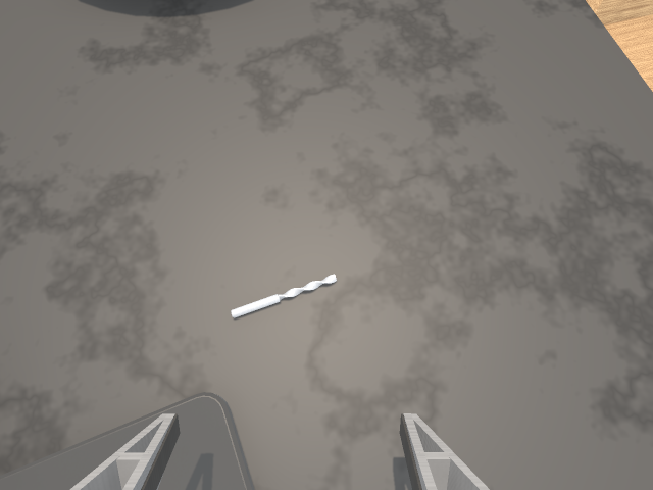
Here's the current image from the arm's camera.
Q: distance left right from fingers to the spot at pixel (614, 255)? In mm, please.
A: right: 153 millimetres
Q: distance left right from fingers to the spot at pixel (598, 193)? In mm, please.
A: right: 154 millimetres
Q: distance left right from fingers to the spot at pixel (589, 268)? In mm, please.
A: right: 139 millimetres
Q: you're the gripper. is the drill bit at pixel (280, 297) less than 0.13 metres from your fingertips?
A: yep
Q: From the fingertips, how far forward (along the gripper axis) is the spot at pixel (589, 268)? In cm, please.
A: 8.1 centimetres
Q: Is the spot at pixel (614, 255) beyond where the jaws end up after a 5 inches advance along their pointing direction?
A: nope
